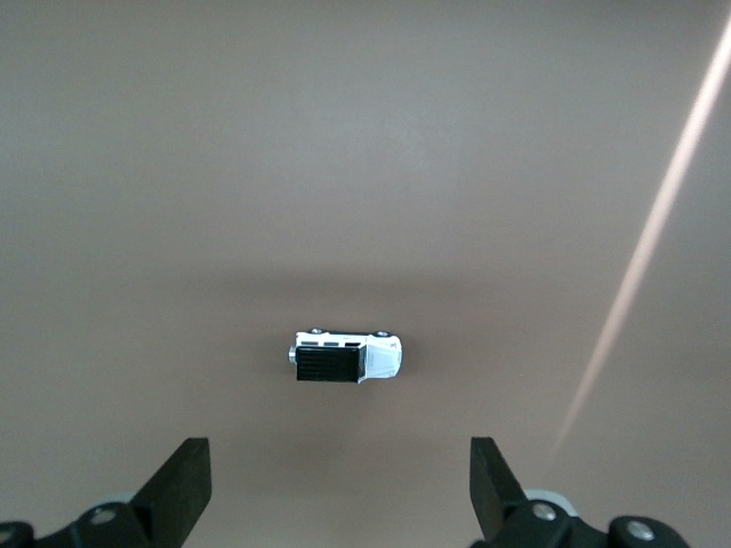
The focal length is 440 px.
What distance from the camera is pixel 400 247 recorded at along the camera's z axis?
1.728ft

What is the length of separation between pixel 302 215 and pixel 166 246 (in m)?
0.17

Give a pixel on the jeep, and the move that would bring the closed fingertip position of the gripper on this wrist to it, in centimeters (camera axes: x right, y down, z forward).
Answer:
(346, 355), offset (-1.5, 2.4, 33.6)

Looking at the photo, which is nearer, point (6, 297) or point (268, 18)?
point (268, 18)

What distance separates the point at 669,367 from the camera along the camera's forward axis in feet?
1.84

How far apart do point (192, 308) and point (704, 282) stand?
62.8 centimetres

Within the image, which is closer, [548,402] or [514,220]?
[514,220]

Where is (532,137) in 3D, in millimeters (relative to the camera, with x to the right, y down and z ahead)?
(187, -162, 504)

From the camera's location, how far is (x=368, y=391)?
56.2cm

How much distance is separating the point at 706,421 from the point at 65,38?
0.90m

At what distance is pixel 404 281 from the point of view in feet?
1.75

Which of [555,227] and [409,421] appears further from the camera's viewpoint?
[409,421]

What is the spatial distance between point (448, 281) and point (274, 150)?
254 mm

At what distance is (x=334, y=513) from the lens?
59.4 cm

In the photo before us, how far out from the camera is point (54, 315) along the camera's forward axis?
0.54 m

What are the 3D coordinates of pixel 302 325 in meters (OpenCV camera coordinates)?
(-0.082, 0.058, 0.544)

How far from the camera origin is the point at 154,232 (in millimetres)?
518

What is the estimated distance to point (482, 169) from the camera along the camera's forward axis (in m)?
0.51
